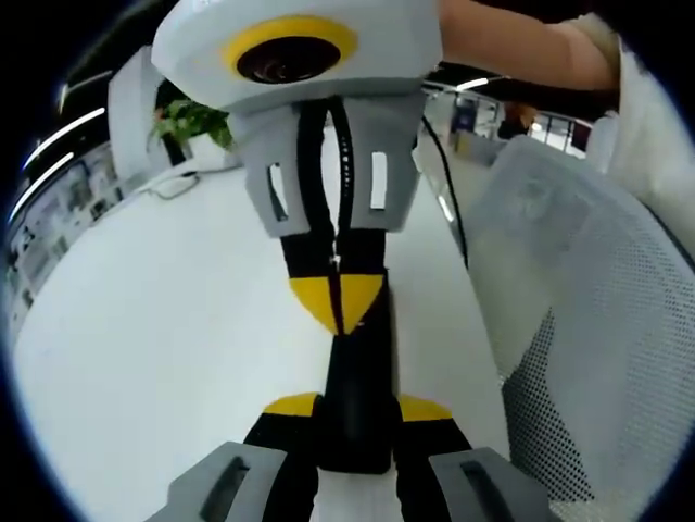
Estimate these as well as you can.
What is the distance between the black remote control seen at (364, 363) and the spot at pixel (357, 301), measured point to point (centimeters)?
The segment joining the black remote control seen at (364, 363) and the spot at pixel (357, 301) has a length of 4.6 cm.

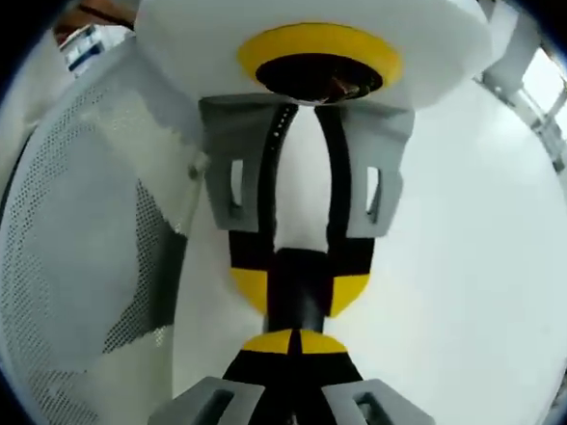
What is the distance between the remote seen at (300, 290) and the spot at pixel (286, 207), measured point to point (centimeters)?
The segment joining the remote seen at (300, 290) and the spot at pixel (286, 207) has a length of 7.6 cm.

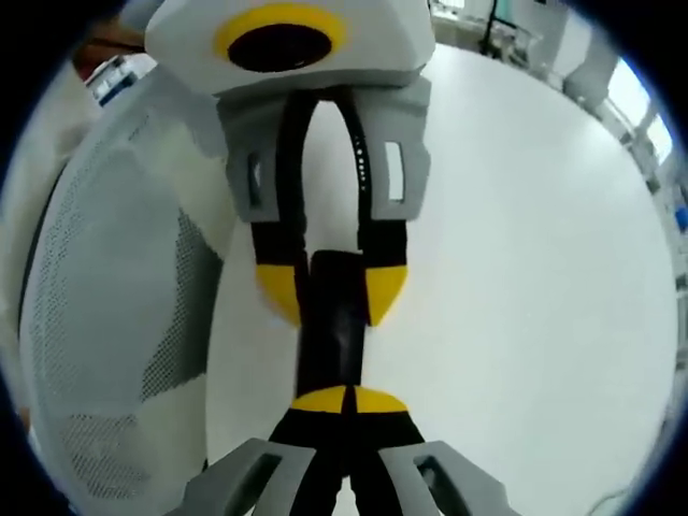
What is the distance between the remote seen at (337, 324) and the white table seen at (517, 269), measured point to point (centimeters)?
The segment joining the remote seen at (337, 324) and the white table seen at (517, 269) has a length of 16.0 cm.

